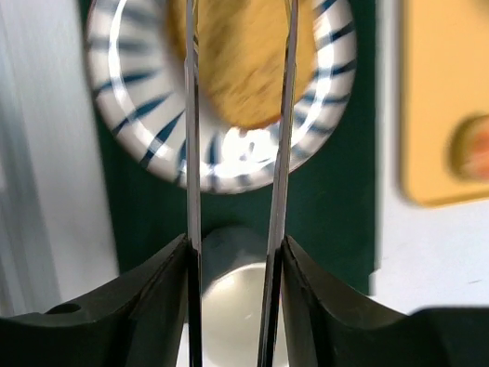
1. To put the yellow tray at pixel column 477, row 38 dead centre, is aiming the camera a bit more to the left the correct fix?
no
2. If you kept only the pixel columns with index above width / 2, would the part of the plate at pixel column 136, row 71 still be visible?
no
